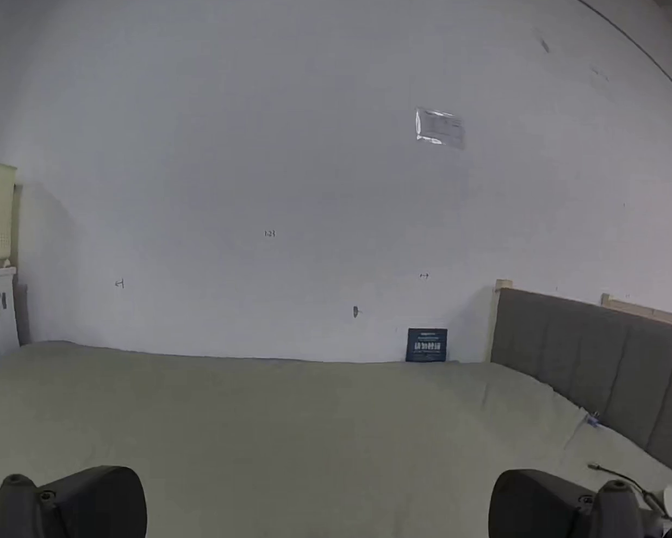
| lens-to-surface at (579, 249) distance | 1.284 m |
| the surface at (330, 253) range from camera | 1.160 m |
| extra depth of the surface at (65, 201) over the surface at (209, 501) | 0.695 m |
